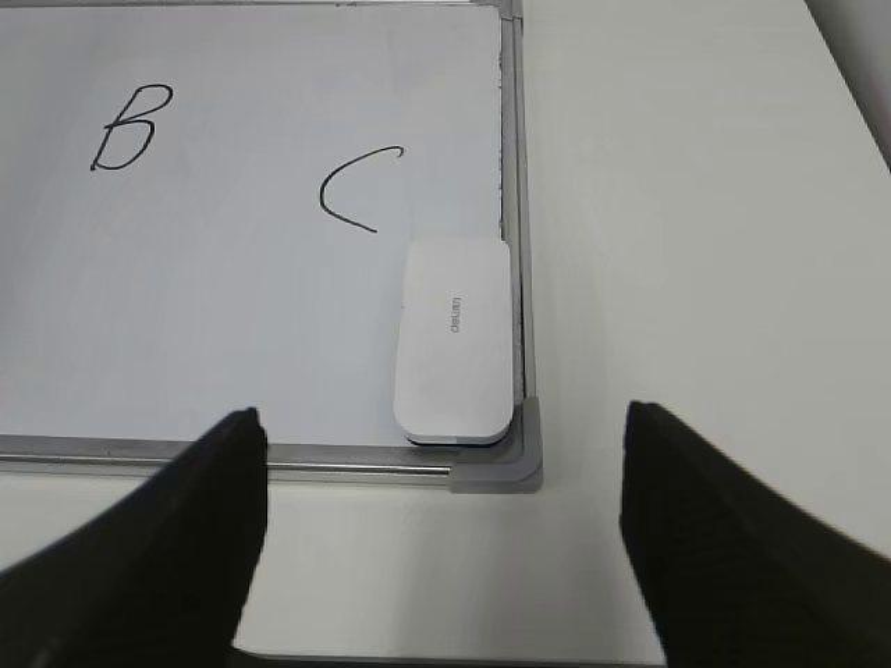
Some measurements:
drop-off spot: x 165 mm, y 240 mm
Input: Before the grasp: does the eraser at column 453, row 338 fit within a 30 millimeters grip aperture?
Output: No
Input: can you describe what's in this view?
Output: a whiteboard with a grey and silver frame lies on a white table, with the letters b and c handwritten on it in black. a white rounded block sits near the board's corner. two blurry dark gripper fingers reach in from the bottom left and right.
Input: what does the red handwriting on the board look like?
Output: the handwriting is actually black, not red.
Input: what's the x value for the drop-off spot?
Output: 165 mm
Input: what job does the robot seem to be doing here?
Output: probably wiping letters off a whiteboard
